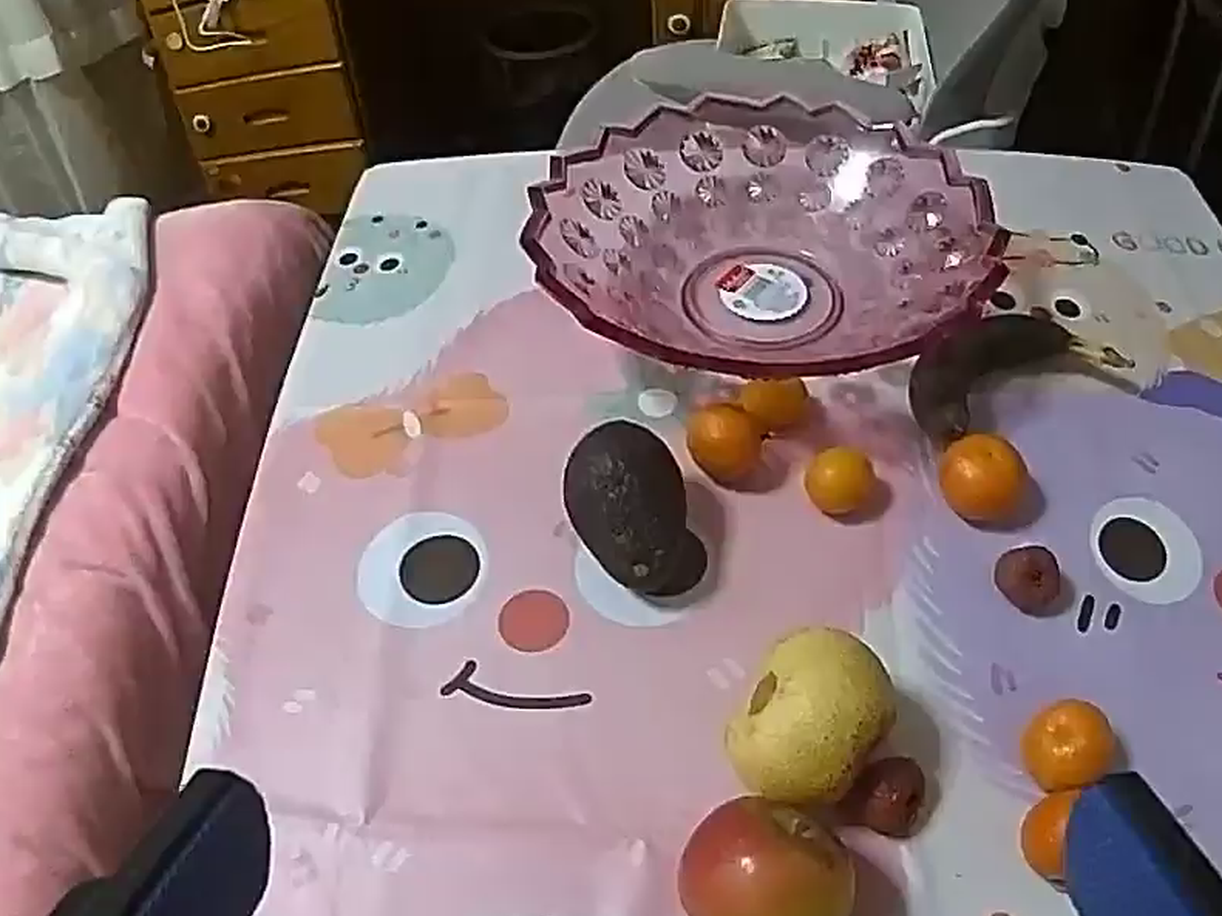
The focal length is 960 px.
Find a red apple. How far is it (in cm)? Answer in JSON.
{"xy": [767, 882], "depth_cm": 31.7}
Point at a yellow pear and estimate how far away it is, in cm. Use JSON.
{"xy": [810, 712], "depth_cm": 35.0}
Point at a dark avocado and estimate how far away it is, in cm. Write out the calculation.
Location: (632, 508)
Endpoints: (601, 423), (659, 602)
Size in pixels = √((659 − 601)² + (602 − 423)²) = 188 px
True size ≈ 8.8 cm
Distance = focal length × true size ÷ size in pixels = 960 × 8.8 ÷ 188 = 44.9 cm
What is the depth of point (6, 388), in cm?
74.2
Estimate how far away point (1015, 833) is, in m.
0.379
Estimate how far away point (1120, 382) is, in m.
0.532
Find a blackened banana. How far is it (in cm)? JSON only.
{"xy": [984, 357], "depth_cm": 51.2}
